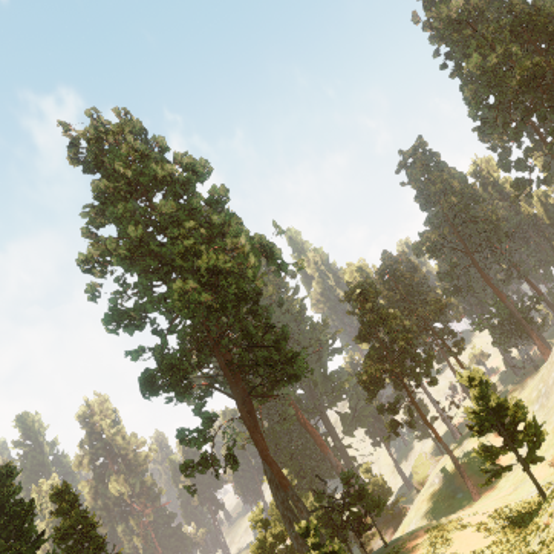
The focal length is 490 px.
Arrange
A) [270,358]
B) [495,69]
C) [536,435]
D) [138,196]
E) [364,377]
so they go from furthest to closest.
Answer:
[495,69]
[364,377]
[138,196]
[270,358]
[536,435]

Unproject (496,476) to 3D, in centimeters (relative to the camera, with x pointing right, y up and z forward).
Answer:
(1282, -1157, 2713)

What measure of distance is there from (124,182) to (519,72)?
36907 mm

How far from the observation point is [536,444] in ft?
82.5

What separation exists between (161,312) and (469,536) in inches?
978

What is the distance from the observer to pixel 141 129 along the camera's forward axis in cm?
4561

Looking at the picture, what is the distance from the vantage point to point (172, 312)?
40339mm

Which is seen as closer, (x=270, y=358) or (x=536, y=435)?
(x=536, y=435)

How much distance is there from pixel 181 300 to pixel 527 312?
2249 inches

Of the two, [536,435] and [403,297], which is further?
[403,297]

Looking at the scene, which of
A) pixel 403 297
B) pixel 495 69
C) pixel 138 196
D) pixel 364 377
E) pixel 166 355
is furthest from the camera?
pixel 403 297

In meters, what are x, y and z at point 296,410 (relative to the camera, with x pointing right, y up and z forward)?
(3.22, -18.97, 70.83)

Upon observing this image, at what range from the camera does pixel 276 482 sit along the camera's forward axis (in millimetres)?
36330

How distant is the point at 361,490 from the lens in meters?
37.2

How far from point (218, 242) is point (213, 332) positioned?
690cm

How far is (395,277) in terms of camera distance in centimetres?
6557

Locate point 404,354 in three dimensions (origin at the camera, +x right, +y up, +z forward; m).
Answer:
(13.84, -8.17, 50.96)

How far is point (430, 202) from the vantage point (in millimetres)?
72357

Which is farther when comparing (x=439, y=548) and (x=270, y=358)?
(x=270, y=358)

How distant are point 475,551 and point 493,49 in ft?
175

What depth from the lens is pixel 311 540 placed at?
25560 millimetres

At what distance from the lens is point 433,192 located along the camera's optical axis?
66.3 m

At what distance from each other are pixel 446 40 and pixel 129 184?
40.7 m
